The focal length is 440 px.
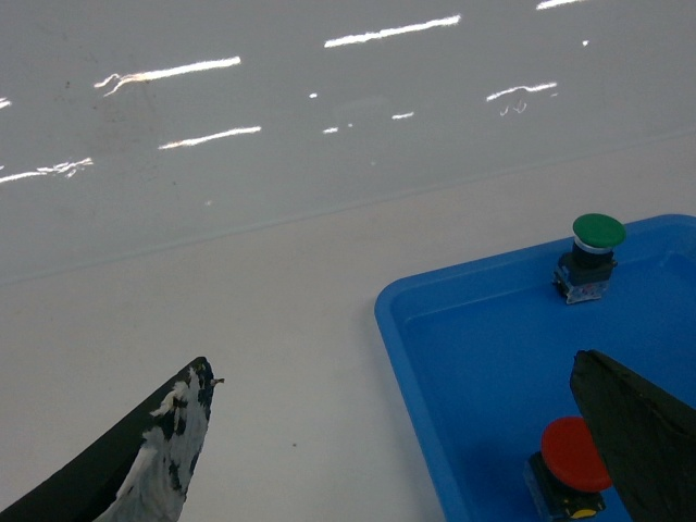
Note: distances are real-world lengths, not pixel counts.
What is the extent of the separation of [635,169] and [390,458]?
1.510 feet

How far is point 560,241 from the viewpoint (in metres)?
0.39

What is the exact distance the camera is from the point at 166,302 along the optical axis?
0.44 m

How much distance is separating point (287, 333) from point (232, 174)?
213 mm

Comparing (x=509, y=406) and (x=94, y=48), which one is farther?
(x=94, y=48)

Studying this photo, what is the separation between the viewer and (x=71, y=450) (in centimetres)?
33.8

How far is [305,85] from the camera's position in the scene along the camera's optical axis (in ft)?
1.57

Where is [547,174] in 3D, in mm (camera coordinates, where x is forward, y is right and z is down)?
(538, 230, -120)

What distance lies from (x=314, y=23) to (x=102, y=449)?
0.48m

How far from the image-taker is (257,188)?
20.13 inches

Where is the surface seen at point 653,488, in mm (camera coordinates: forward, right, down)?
(77, 52, 38)

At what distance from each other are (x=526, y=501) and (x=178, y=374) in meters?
0.26

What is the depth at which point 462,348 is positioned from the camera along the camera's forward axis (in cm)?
36.1

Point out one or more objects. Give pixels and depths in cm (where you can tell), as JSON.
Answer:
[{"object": "green button", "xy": [599, 232], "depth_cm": 33.6}, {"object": "red button", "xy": [574, 455]}]

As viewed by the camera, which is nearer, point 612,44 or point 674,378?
point 674,378

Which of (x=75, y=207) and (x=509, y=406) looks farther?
(x=75, y=207)

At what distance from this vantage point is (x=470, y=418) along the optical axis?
1.039ft

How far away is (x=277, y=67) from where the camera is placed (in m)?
0.47
